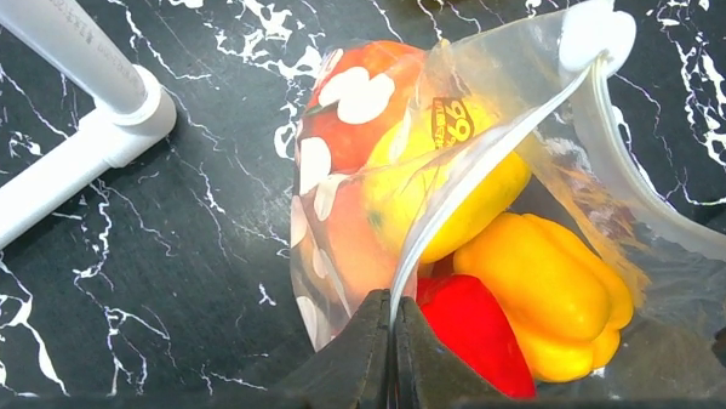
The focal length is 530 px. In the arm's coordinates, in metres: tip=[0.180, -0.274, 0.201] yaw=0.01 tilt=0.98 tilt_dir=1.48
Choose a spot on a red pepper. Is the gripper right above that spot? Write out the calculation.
Red pepper: at (456, 302)
Going straight down, the gripper lands at: (353, 299)
Gap right in the picture ≈ 0.035 m
Gap up in the picture ≈ 0.000 m
Picture right, in the arm's axes = (cos(yaw), sin(yaw)) = (cos(0.01), sin(0.01)) = (1.000, 0.010)
Picture up, in the arm's axes = (-sin(yaw), cos(yaw)) = (-0.010, 1.000)
Move = gap right × picture right + gap up × picture up = 0.035 × (1.000, 0.010) + 0.000 × (-0.010, 1.000) = (0.035, 0.000) m
Target = tip + move = (0.180, -0.274) + (0.035, 0.000) = (0.215, -0.274) m
Length of the move = √(0.035² + 0.000²) = 0.035 m
Lined up (within 0.02 m)? 0.035 ≥ 0.02, so no
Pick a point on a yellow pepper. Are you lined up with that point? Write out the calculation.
Yellow pepper: at (560, 293)
Going straight down, the gripper lands at: (353, 299)
Gap right in the picture ≈ 0.081 m
Gap up in the picture ≈ 0.003 m
Picture right, in the arm's axes = (cos(yaw), sin(yaw)) = (cos(0.01), sin(0.01)) = (1.000, 0.010)
Picture up, in the arm's axes = (-sin(yaw), cos(yaw)) = (-0.010, 1.000)
Move = gap right × picture right + gap up × picture up = 0.081 × (1.000, 0.010) + 0.003 × (-0.010, 1.000) = (0.081, 0.004) m
Target = tip + move = (0.180, -0.274) + (0.081, 0.004) = (0.261, -0.270) m
Length of the move = √(0.081² + 0.004²) = 0.081 m
Lined up (within 0.02 m)? 0.081 ≥ 0.02, so no
